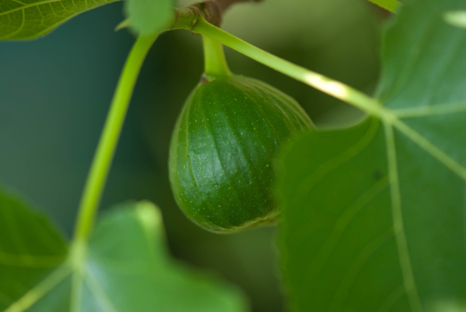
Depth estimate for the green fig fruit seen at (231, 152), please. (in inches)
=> Maybe 6.6 inches.
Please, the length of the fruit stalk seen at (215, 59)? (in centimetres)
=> 1.2 centimetres or so.
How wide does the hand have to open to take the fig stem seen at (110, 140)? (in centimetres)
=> I'd estimate 0.4 centimetres.
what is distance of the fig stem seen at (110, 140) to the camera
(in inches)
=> The fig stem seen at (110, 140) sits about 6.1 inches away.
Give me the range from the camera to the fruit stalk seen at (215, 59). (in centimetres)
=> Somewhere near 19.1 centimetres.
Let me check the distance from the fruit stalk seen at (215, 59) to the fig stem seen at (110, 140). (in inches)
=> That's roughly 2.0 inches.
